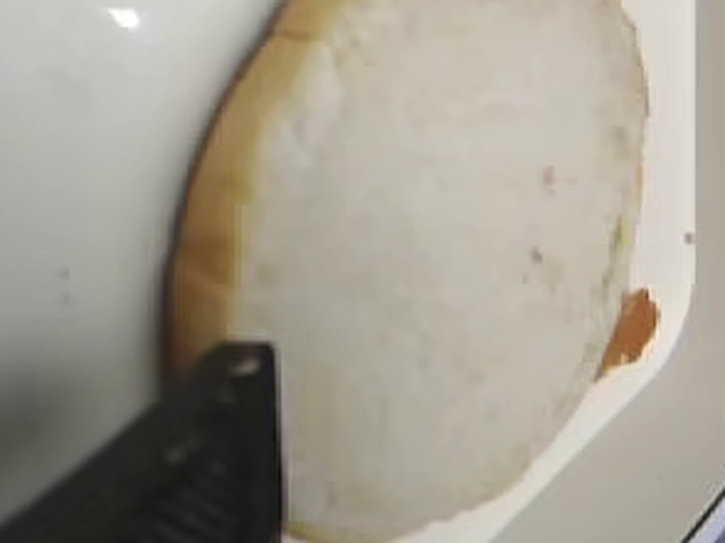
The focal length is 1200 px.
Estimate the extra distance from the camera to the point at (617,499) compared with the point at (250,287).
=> The gap is 8.6 cm.
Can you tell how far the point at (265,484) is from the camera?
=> Its depth is about 11.7 cm.
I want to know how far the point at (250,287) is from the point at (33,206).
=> Roughly 2.5 cm in a straight line.
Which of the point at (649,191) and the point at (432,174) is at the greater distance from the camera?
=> The point at (649,191) is farther.
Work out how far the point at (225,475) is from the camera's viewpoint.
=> It's about 10.3 cm away.
